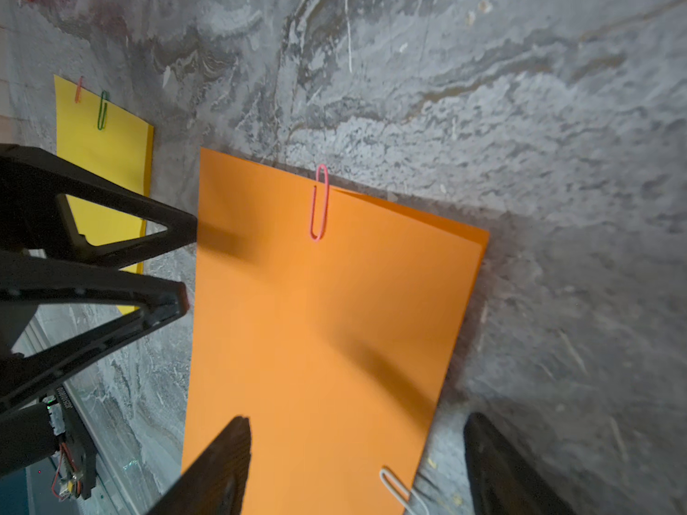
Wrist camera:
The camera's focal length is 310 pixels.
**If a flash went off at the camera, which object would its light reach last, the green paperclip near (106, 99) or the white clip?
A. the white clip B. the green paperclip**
B. the green paperclip

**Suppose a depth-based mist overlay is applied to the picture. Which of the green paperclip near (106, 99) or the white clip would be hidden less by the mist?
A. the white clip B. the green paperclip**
A. the white clip

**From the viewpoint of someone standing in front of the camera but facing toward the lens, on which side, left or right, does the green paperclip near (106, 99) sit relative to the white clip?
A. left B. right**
B. right

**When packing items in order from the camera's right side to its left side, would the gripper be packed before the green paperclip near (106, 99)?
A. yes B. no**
A. yes

